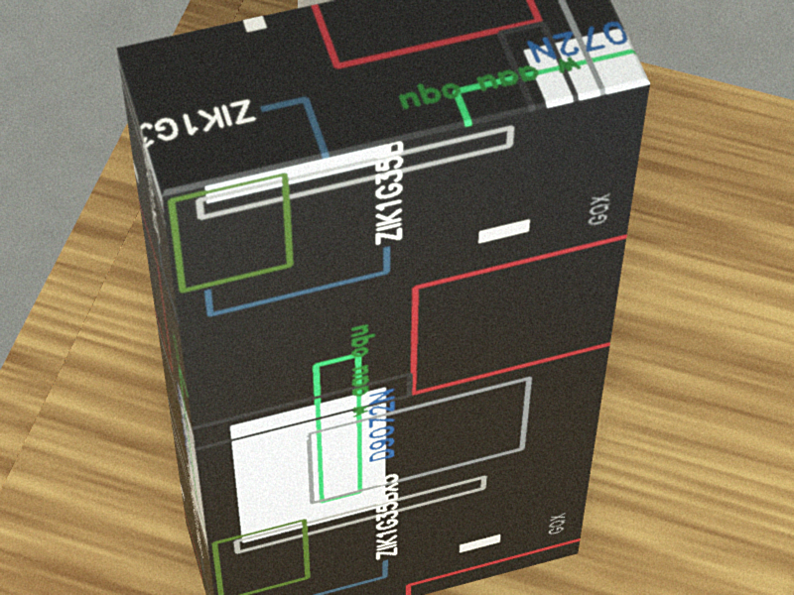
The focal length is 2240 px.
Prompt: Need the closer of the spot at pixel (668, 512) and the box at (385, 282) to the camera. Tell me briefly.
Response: It looks like the box at (385, 282) is nearer.

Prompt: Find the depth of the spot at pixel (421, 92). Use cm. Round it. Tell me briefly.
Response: About 43 cm.

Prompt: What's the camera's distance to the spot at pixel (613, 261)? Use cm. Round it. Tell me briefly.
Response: Estimated at 48 cm.

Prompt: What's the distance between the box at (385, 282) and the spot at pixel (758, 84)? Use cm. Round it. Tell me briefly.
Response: It comes to 189 cm.

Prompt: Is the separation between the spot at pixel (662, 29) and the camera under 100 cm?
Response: no

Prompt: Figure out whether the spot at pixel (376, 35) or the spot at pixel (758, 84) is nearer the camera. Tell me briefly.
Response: The closer one is the spot at pixel (376, 35).

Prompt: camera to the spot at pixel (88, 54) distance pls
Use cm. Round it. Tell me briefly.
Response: Depth: 232 cm.

